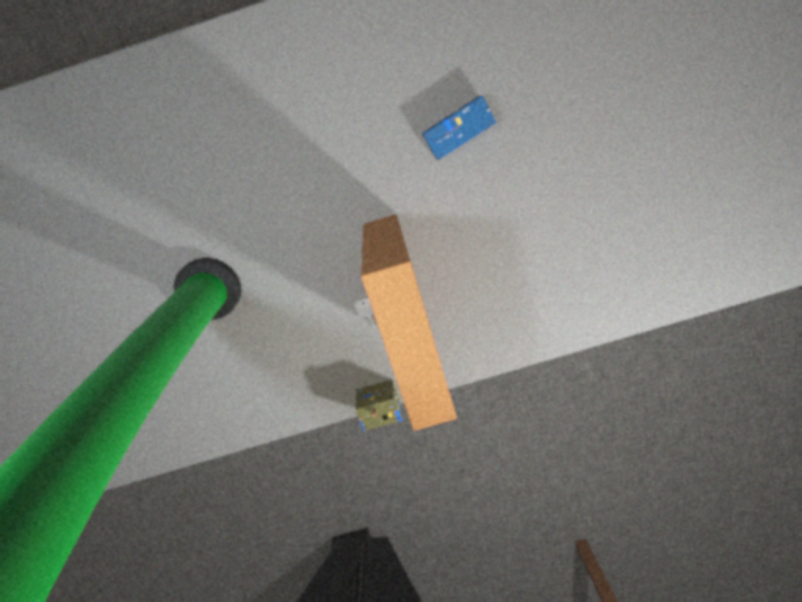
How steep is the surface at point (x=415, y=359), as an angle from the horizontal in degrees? 0°
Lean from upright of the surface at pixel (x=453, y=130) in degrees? 90°
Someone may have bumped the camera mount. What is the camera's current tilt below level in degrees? 69°
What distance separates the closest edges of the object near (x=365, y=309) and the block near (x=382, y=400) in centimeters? 9.7 cm
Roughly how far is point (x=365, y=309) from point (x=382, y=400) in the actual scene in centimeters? 13.8 cm
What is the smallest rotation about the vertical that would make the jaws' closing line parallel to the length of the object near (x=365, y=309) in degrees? 72°
